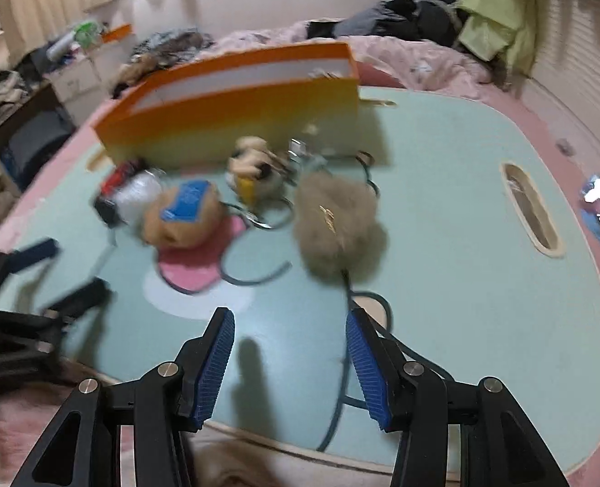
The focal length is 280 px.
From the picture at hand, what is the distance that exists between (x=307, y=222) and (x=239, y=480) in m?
0.126

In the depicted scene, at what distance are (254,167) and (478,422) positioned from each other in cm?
16.3

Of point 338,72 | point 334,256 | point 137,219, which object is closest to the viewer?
point 334,256

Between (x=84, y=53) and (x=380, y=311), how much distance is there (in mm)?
1628

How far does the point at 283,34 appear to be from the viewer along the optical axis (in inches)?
34.81

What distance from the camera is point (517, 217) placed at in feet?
0.509

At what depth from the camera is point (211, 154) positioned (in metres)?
0.214

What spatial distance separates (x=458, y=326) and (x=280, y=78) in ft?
0.892

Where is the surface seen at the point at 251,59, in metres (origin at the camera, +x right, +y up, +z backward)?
(-0.049, 0.196, -0.249)

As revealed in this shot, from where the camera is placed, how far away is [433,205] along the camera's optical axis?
0.554ft

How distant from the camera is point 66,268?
0.168 metres

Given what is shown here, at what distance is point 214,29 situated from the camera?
1.157 metres

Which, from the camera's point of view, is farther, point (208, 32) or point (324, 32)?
point (208, 32)

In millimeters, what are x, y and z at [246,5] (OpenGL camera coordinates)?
(-263, 1245, -1052)

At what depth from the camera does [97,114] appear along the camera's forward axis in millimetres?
922

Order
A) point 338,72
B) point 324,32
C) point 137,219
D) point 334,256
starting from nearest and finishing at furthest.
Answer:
point 334,256 < point 137,219 < point 338,72 < point 324,32

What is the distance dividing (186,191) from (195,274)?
0.050 m

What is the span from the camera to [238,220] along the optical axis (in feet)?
0.583

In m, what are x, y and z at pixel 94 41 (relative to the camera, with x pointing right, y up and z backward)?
(-1.038, 1.047, -0.853)

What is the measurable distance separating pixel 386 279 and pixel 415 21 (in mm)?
1136

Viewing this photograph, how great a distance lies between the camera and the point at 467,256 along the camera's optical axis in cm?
14.2

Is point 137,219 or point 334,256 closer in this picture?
point 334,256

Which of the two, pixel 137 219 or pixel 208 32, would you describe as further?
pixel 208 32
